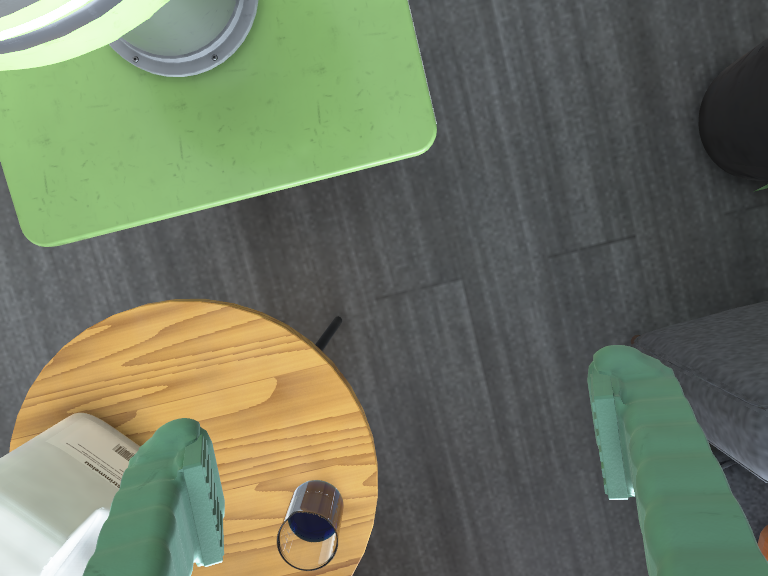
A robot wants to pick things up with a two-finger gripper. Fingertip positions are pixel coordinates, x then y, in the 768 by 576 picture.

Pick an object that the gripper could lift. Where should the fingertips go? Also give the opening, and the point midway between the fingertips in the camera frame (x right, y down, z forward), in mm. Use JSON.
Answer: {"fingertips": [[281, 500], [350, 514]], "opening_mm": 83, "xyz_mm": [-81, 260, 746]}

